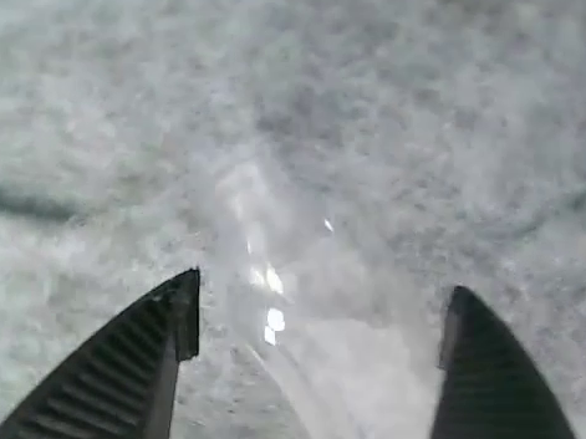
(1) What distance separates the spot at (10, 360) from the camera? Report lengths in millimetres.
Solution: 195 millimetres
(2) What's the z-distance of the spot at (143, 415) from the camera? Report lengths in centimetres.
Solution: 9.1 centimetres
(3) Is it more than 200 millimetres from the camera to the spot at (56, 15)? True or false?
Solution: False
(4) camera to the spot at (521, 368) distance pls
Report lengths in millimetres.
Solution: 104 millimetres
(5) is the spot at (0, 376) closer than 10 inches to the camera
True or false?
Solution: True
